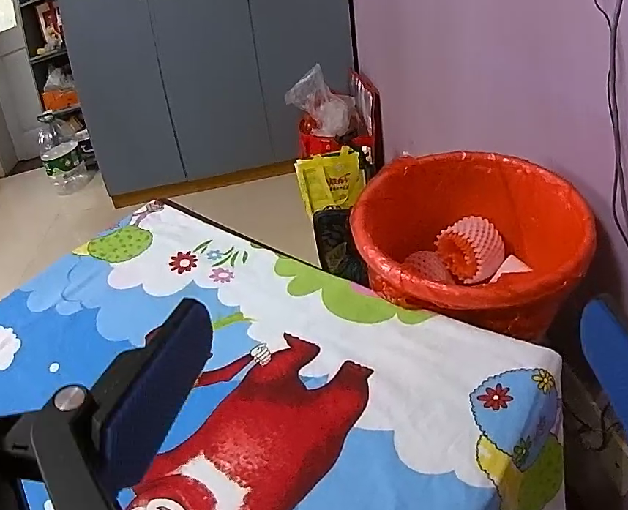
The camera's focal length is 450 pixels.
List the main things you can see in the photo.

I can see a table with a cartoon-print cover, a red-lined bin, grey cabinet doors, some bags, a large clear bottle and a purple wall.

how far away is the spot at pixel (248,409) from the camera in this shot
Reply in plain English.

The spot at pixel (248,409) sits about 0.351 m away.

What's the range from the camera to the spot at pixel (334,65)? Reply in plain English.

1.731 m.

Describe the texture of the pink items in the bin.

They have a bumpy, net-like foam texture.

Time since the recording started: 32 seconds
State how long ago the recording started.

The recording started 32 seconds ago.

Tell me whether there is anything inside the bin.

Yes, there are pink foam net pieces inside the bin.

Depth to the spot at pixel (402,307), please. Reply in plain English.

It's 0.407 m away.

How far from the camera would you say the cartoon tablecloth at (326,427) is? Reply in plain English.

The depth is 0.326 m.

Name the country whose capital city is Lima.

Lima is the capital city of Peru.

